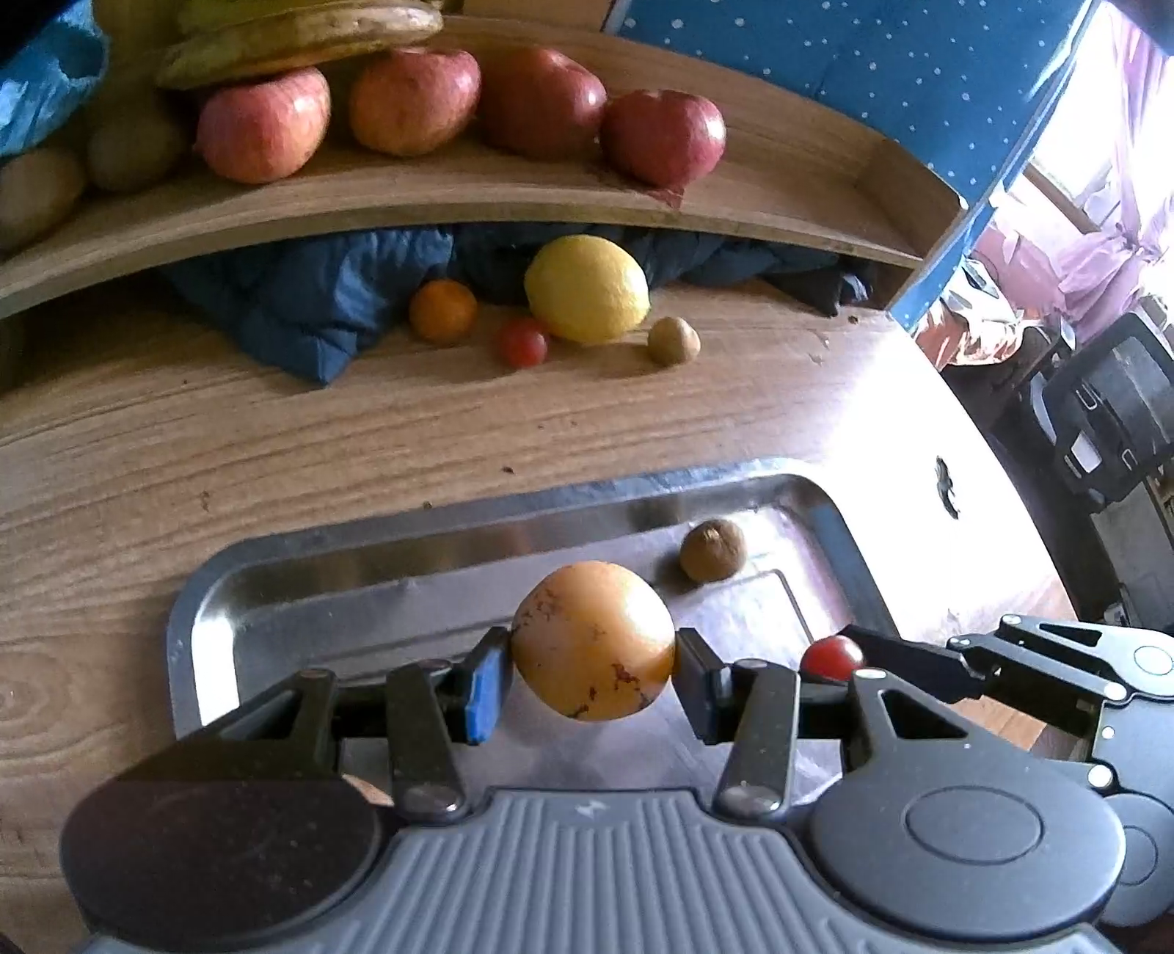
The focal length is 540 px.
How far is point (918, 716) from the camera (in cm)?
7.7
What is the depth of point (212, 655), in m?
0.14
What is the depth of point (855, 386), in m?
0.34
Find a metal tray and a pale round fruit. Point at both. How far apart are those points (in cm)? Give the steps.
Metal tray: pixel (365, 597), depth ≈ 18.1 cm
Pale round fruit: pixel (593, 643), depth ≈ 12.9 cm
Offset in the image plane ≈ 8.1 cm
Depth offset = 18.1 − 12.9 = 5.2 cm
Total distance = √(offset in the image plane² + depth offset²) = √(8.1² + 5.2²) = 9.6 cm
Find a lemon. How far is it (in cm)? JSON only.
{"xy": [585, 286], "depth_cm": 24.4}
